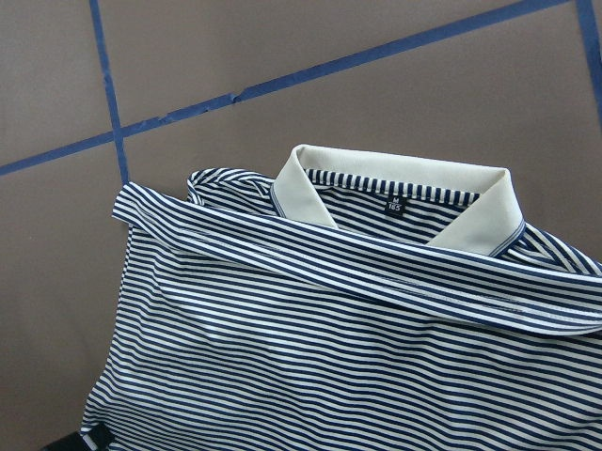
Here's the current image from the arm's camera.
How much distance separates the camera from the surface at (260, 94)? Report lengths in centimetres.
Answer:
About 36.6 cm from the camera.
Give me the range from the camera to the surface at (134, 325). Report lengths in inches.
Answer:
14.4 in, roughly.
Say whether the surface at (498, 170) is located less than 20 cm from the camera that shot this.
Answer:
no
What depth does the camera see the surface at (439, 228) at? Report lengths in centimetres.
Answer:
Around 30.2 cm.
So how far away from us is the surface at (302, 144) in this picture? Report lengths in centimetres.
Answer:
Looks like 35.5 cm.
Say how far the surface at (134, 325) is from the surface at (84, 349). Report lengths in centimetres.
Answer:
Close to 10.6 cm.
